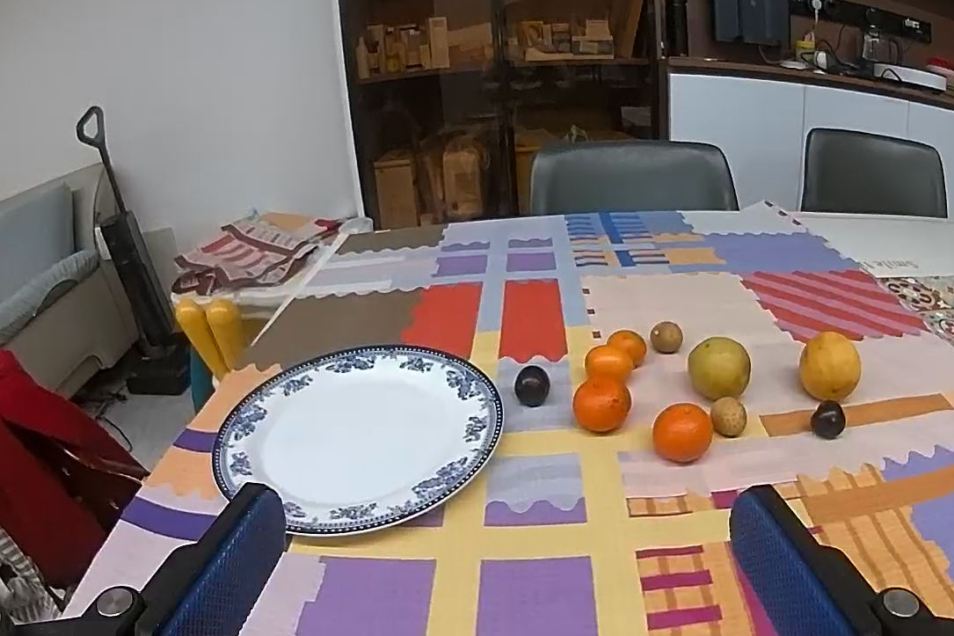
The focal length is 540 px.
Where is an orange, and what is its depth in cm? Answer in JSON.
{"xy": [681, 434], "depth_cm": 33.5}
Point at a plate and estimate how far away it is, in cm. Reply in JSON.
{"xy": [364, 437], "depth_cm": 38.8}
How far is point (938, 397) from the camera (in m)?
0.364
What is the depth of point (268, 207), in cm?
180.0
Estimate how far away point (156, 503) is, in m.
0.322
